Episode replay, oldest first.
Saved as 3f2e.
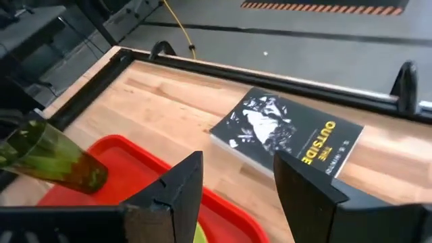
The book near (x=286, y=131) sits 36.3 cm from the camera.
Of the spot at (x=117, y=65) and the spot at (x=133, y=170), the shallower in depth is the spot at (x=133, y=170).
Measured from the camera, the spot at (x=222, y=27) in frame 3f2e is 233.1 cm away.
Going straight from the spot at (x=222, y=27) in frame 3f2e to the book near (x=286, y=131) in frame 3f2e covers 222.2 cm.
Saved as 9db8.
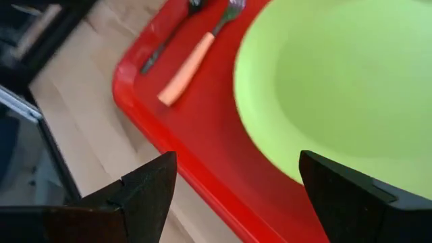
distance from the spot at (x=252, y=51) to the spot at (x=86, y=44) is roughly 35.8 cm
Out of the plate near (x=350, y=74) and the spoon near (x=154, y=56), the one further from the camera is the spoon.
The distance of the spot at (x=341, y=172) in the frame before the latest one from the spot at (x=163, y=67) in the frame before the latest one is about 52.1 cm.
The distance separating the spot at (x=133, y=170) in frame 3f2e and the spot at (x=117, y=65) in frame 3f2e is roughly 40.6 cm.
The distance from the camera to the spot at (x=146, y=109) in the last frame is 30.7 cm.
